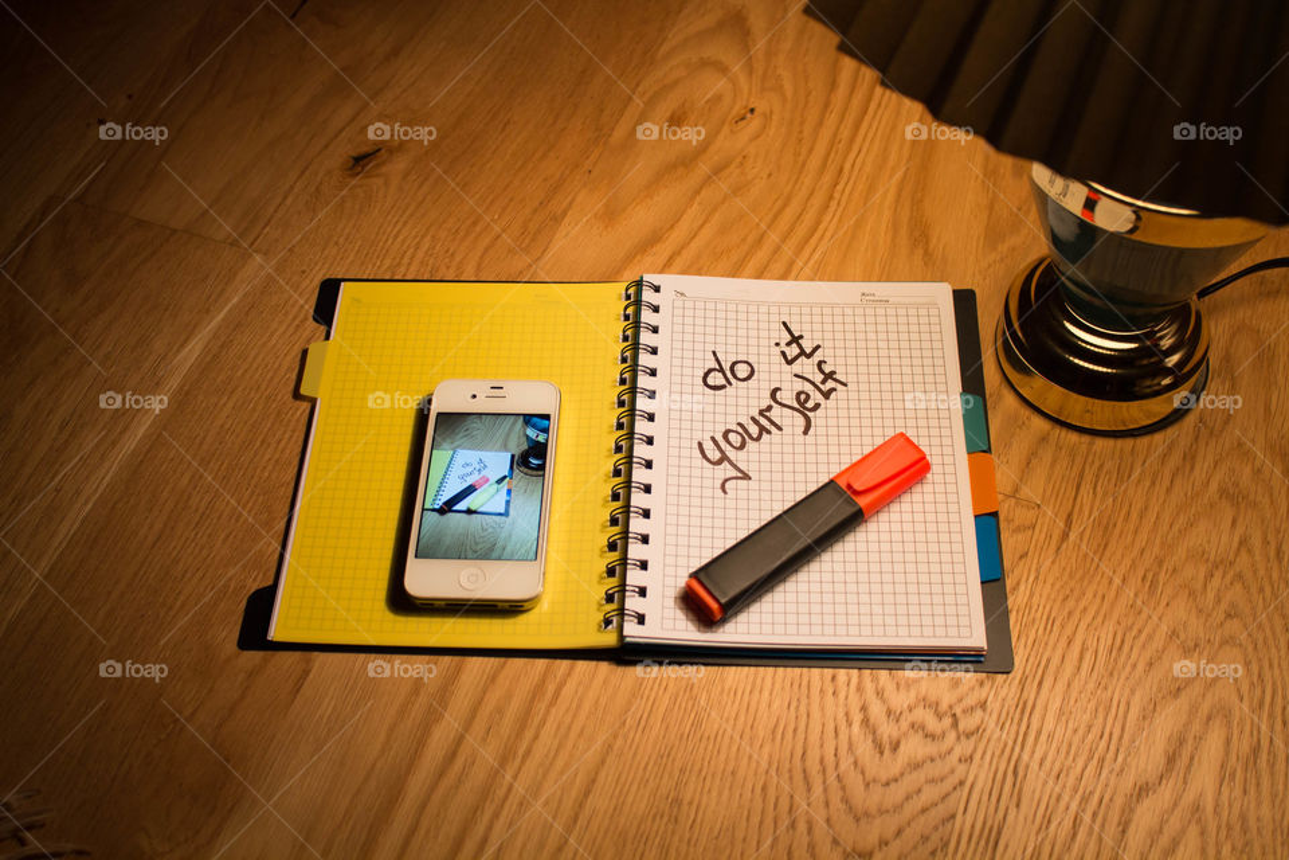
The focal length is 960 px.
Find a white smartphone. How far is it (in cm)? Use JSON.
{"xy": [484, 495], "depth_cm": 42.8}
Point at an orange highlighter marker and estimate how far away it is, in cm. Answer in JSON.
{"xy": [806, 530], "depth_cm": 41.7}
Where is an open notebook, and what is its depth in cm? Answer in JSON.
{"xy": [657, 464], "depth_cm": 44.2}
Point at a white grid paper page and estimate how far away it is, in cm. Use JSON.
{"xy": [787, 461], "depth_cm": 44.2}
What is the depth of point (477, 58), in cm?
56.5
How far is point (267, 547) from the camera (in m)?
0.444
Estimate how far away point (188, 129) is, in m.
0.550
